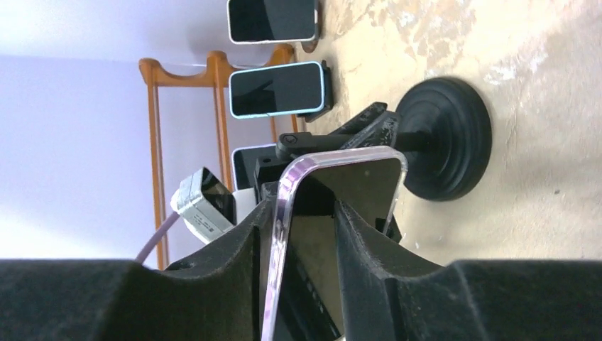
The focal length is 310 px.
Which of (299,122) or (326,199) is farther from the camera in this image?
(299,122)

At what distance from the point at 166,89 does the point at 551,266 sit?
0.828 meters

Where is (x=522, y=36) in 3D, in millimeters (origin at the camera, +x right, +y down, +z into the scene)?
(146, -94, 207)

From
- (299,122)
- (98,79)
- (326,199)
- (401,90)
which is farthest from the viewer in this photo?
(98,79)

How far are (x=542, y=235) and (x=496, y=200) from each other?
0.039 m

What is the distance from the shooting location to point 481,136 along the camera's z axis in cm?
23.2

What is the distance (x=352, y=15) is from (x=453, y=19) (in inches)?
7.33

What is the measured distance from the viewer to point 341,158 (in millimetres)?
146

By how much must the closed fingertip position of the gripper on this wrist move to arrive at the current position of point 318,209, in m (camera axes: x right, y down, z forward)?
(0.007, 0.002, 0.003)

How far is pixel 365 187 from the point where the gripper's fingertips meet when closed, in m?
0.037

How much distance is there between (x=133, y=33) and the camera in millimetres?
656

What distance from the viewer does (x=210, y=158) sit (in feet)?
2.469

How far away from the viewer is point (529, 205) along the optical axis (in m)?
0.211

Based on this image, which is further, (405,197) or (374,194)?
(405,197)

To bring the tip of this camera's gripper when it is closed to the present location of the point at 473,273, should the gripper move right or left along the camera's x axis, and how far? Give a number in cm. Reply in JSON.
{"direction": "right", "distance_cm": 2.0}

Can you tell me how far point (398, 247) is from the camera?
0.089 meters

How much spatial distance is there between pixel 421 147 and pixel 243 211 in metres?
0.162

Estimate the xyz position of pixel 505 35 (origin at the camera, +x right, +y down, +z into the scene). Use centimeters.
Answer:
(14.2, -10.0, 21.7)

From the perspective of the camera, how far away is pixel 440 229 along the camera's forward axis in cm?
29.2

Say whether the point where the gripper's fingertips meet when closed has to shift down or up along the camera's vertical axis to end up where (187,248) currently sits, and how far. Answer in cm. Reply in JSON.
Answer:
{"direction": "down", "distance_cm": 14.8}

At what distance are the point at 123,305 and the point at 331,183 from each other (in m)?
0.122

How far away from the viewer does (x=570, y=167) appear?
186 millimetres

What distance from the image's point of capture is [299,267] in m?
0.162

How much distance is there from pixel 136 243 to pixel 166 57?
44.9cm

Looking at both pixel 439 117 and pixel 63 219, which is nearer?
pixel 439 117

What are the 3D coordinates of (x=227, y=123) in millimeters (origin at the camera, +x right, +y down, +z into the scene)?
(-191, -126, 744)

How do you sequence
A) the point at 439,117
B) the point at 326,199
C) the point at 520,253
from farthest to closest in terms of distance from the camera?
the point at 439,117 → the point at 520,253 → the point at 326,199
